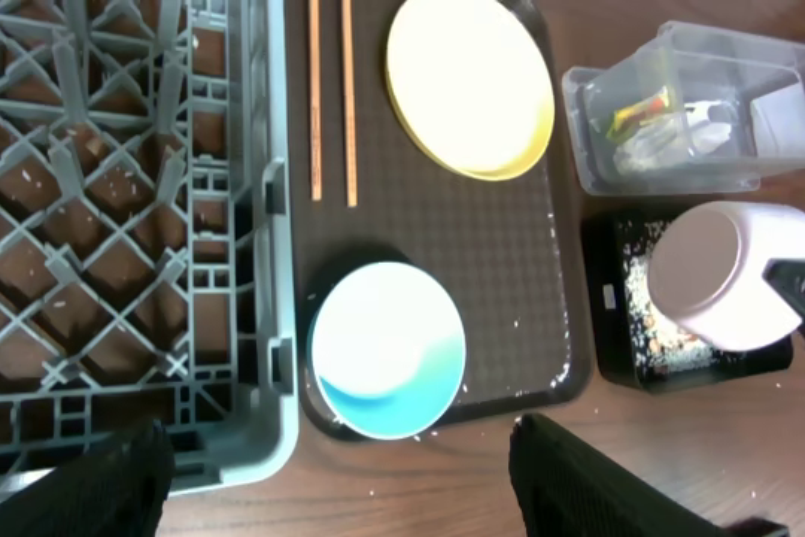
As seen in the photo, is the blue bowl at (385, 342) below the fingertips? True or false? False.
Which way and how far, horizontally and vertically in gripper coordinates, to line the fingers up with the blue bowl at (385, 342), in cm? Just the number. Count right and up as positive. [4.0, -14.5]
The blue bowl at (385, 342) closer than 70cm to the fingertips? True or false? True.
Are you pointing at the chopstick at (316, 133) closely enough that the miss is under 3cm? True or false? True.
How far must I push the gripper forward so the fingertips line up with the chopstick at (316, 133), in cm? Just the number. 31.3
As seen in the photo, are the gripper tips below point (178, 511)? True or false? False.
